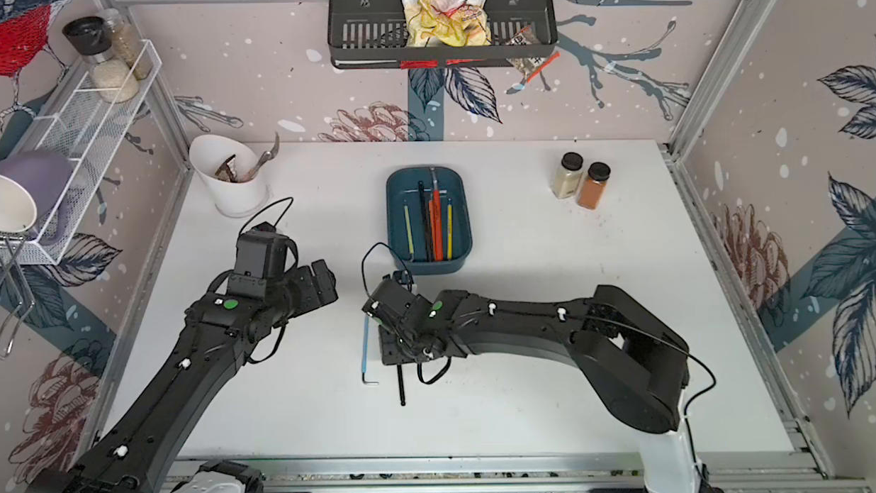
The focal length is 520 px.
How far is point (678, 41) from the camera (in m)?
1.09
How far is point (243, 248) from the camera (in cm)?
64.6
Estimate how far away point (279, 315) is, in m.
0.69
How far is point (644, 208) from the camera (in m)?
1.13
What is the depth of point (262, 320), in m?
0.61
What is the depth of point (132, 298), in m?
1.05
